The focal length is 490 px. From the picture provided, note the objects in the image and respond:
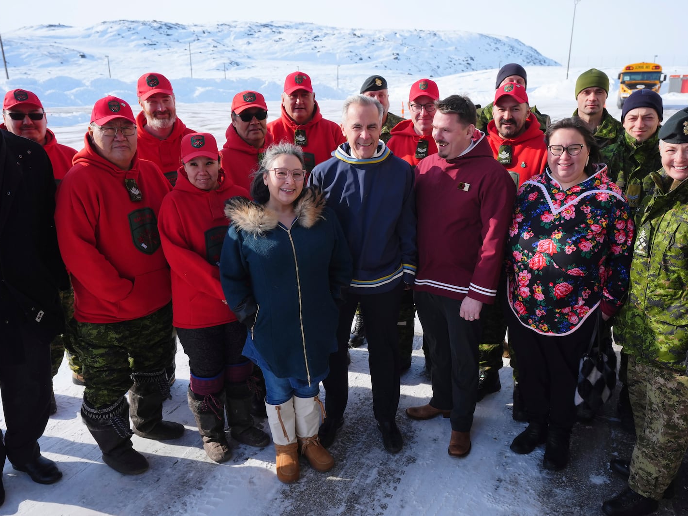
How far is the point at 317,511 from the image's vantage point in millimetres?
2755

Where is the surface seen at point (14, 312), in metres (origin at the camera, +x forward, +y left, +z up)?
(2.79, 1.85, -0.30)

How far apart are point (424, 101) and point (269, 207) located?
86.0 inches

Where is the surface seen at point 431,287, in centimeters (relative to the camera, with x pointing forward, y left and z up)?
(304, -55, -19)

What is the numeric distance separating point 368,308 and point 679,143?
1866 millimetres

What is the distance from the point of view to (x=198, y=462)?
3.19 meters

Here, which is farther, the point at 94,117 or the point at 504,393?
the point at 504,393

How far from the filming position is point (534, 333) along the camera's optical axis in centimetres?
294

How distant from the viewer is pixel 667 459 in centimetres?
252

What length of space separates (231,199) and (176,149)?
1.72m

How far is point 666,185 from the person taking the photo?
2.44 meters

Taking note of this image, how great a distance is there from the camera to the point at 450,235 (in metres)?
2.91

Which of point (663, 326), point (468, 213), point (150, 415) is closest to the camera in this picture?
point (663, 326)

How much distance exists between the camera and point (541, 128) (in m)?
4.48

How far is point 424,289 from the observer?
3085 millimetres

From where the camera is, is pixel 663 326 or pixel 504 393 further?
pixel 504 393

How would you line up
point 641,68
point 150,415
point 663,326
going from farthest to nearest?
point 641,68 → point 150,415 → point 663,326

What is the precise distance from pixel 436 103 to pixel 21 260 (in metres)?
2.54

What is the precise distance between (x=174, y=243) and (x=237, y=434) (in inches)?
55.0

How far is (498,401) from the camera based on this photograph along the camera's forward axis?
3.73 metres

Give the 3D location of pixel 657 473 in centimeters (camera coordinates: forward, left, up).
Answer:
(254, -166, -114)

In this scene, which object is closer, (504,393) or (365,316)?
(365,316)

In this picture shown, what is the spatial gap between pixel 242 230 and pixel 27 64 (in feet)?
255
